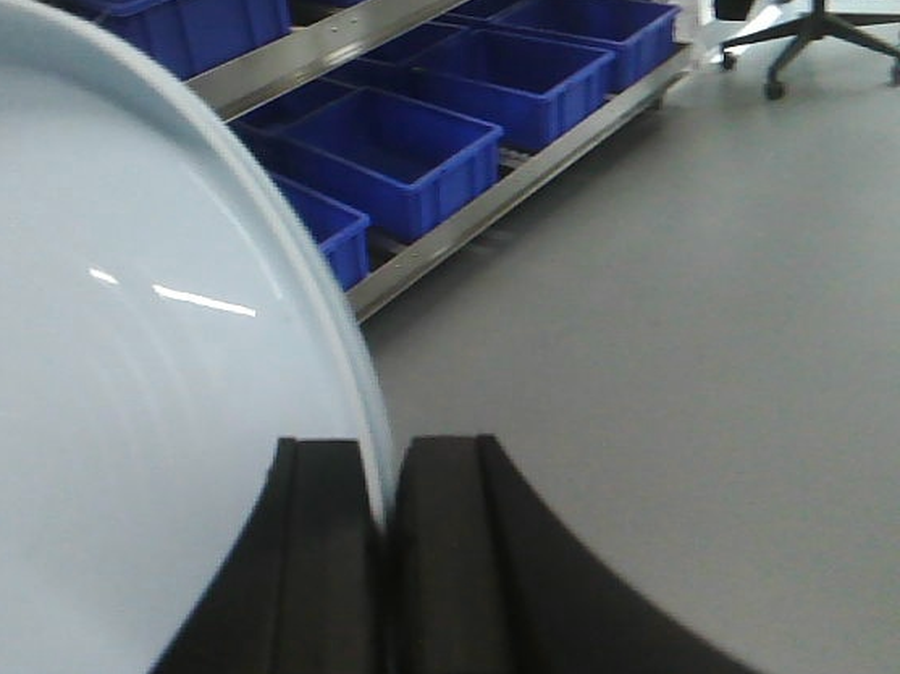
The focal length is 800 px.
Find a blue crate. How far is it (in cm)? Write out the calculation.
Position in the image: (532, 97)
Edges: (416, 73), (598, 106)
Size in pixels = √((598 − 416)² + (106 − 73)²) = 185 px
Actual size ≈ 58.7 cm
Depth = focal length × actual size / size in pixels = 800 × 58.7 / 185 = 253.8 cm
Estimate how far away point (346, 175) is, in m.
2.129
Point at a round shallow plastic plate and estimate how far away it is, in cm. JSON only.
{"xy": [109, 315], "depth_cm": 17.2}
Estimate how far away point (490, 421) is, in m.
1.593
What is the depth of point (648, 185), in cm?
225.9
